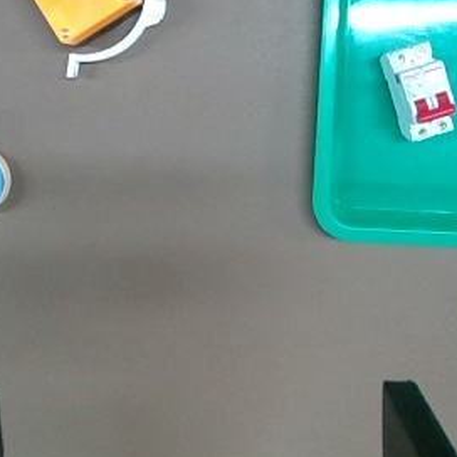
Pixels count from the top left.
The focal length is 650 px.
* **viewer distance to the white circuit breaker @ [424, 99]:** 0.51 m
